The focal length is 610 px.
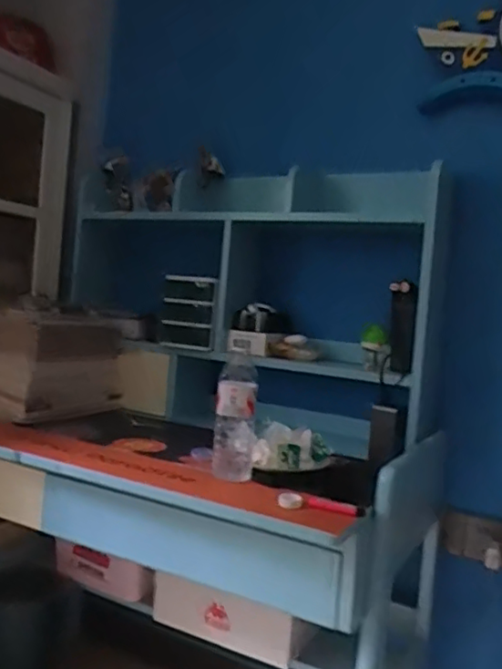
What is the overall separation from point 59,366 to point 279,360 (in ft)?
1.59

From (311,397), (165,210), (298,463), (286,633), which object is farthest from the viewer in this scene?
(165,210)

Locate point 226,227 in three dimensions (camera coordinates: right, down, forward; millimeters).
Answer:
(-56, -245, 1386)

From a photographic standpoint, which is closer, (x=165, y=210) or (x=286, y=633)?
(x=286, y=633)

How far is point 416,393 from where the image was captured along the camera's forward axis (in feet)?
3.80

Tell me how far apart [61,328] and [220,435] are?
1.902ft

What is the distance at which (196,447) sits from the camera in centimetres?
110.1

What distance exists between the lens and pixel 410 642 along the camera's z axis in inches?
51.60

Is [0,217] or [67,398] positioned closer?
[67,398]

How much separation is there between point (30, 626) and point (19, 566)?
5.35 inches

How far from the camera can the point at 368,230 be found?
1.29 meters

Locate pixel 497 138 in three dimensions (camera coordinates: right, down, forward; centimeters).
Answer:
(50.5, -39.9, 121.8)

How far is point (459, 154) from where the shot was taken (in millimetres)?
1254

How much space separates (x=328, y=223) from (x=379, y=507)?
62.9 cm

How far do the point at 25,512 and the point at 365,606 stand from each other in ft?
2.18

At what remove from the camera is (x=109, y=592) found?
1450 mm

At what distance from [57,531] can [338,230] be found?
2.719 feet

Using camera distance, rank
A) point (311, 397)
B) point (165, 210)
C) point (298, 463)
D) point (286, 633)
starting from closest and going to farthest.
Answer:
point (298, 463) < point (286, 633) < point (311, 397) < point (165, 210)

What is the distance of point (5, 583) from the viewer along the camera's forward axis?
1.45 m

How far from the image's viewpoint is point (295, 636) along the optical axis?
46.98 inches

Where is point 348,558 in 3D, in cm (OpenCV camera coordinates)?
(13.9, 31.6, 86.6)

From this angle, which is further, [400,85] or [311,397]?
[400,85]

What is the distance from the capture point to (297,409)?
134.7 cm
